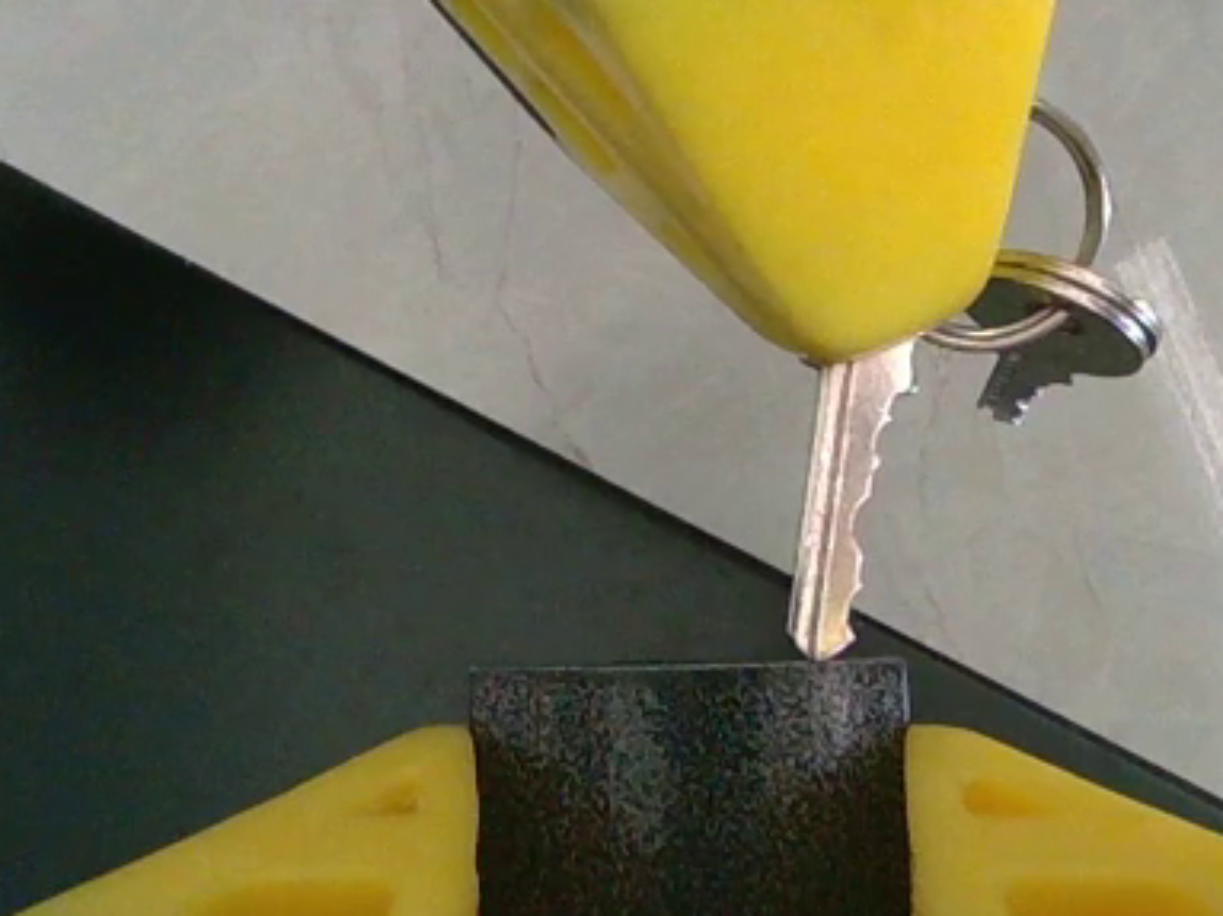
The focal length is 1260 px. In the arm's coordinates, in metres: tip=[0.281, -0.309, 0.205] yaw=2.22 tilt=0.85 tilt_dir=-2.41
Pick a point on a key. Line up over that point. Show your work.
Key: pixel (841, 493)
Going straight down, the gripper lands at: (698, 810)
Gap right in the picture ≈ 0.011 m
Gap up in the picture ≈ 0.023 m
Picture right, in the arm's axes = (cos(yaw), sin(yaw)) = (cos(2.22), sin(2.22)) = (-0.605, 0.797)
Picture up, in the arm's axes = (-sin(yaw), cos(yaw)) = (-0.797, -0.605)
Move = gap right · picture right + gap up · picture up = 0.011 · (-0.605, 0.797) + 0.023 · (-0.797, -0.605) = (-0.025, -0.005) m
Target = tip + move = (0.281, -0.309) + (-0.025, -0.005) = (0.256, -0.314) m
Length of the move = √((-0.025)² + (-0.005)²) = 0.025 m
Lined up before moving (within 0.02 m)? 0.025 ≥ 0.02, so no
